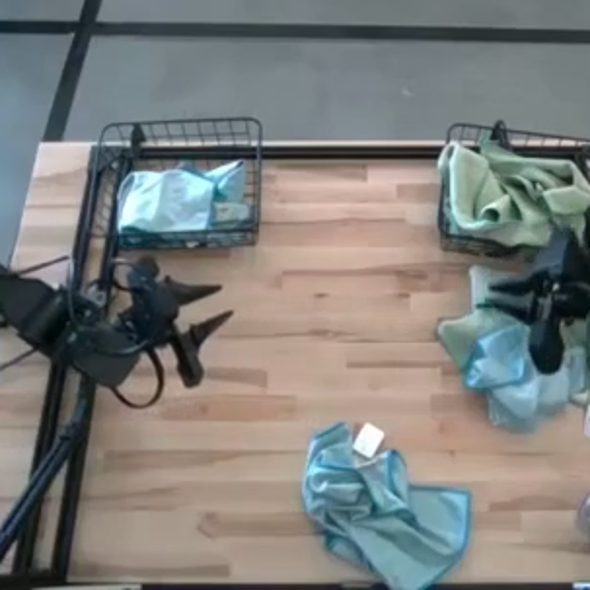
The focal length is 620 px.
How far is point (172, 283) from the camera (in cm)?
82.4
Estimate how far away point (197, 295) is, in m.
0.86
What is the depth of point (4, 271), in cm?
73.9
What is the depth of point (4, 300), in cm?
72.8
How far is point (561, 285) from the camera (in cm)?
65.0
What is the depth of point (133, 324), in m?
0.78
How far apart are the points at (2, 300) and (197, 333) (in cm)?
23.1
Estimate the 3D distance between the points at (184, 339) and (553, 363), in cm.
45.1
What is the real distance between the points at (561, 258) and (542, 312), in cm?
8.3
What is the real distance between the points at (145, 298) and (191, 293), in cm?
9.4
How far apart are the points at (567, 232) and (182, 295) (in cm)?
50.3
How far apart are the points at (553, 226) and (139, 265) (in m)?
0.54
